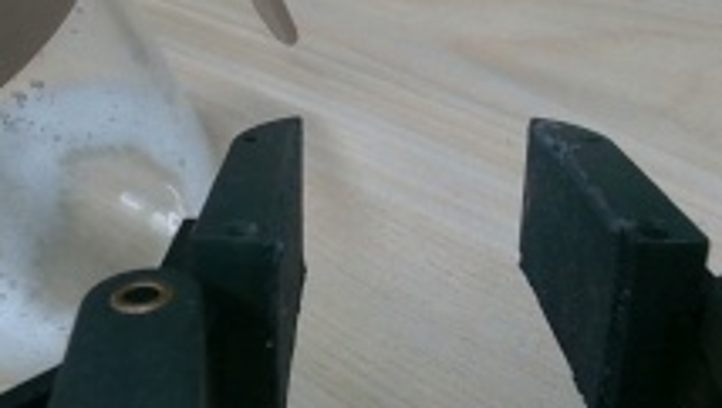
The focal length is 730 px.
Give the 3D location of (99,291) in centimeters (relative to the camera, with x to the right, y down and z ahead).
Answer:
(-2.6, 0.8, 7.2)

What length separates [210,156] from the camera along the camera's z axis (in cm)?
19.0

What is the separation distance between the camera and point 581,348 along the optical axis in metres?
0.08

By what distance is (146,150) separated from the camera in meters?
0.14

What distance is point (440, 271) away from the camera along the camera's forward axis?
0.535 ft

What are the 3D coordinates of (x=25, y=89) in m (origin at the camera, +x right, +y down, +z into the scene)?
(-0.053, -0.018, 0.113)

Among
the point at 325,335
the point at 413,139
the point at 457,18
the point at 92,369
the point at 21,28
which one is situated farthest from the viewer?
the point at 457,18

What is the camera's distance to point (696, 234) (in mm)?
73

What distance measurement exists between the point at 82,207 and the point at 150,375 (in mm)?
78

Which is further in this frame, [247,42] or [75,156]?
[247,42]

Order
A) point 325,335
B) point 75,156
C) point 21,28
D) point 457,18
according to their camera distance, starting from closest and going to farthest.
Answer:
point 21,28, point 75,156, point 325,335, point 457,18

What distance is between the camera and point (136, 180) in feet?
0.46

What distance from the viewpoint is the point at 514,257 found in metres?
0.16

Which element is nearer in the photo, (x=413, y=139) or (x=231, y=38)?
(x=413, y=139)

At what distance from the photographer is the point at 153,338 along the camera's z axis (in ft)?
0.22

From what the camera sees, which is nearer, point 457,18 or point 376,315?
point 376,315

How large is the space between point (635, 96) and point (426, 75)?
5.3 centimetres

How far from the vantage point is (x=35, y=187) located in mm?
121

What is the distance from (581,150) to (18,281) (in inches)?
3.91

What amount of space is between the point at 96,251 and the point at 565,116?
11.2 centimetres

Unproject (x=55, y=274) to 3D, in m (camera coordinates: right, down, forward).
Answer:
(-0.056, 0.013, 0.135)

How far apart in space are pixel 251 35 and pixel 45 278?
10.8cm

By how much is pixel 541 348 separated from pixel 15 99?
0.352 feet
